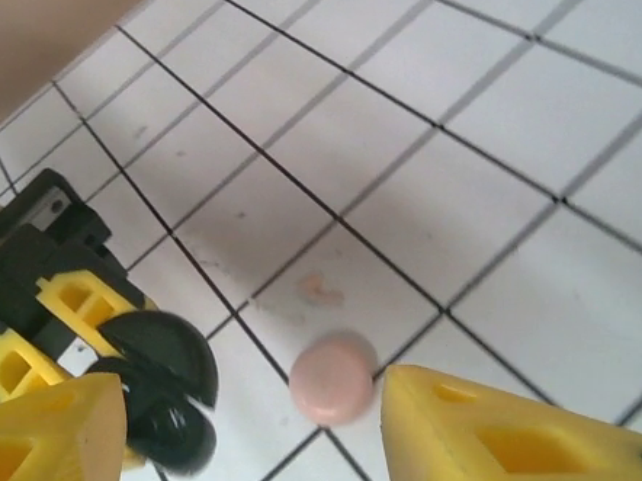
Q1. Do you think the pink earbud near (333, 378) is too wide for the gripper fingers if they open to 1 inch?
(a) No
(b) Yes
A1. (b)

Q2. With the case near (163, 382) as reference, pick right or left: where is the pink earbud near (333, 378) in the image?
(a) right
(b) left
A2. (a)

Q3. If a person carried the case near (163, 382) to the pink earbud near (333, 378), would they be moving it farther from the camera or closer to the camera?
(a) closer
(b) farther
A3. (b)

